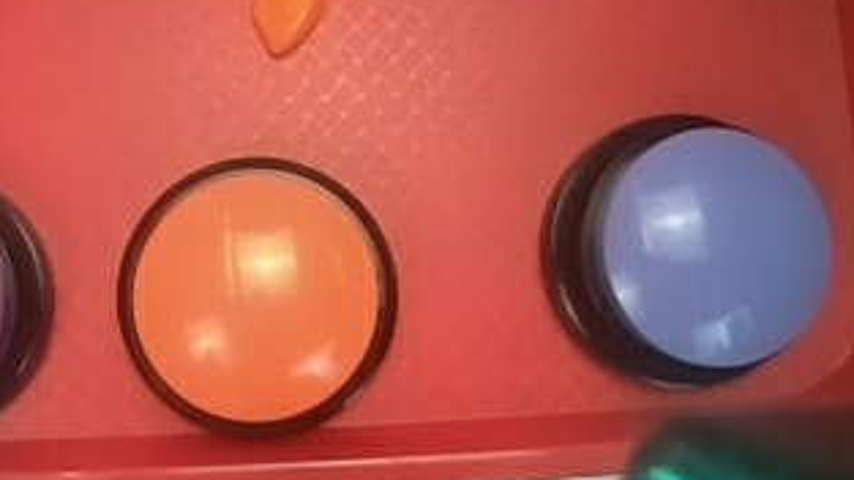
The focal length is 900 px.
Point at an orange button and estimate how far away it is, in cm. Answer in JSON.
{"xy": [257, 293], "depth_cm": 25.5}
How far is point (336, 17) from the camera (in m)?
0.299
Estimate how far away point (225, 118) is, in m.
0.297
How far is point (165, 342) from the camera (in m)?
0.257
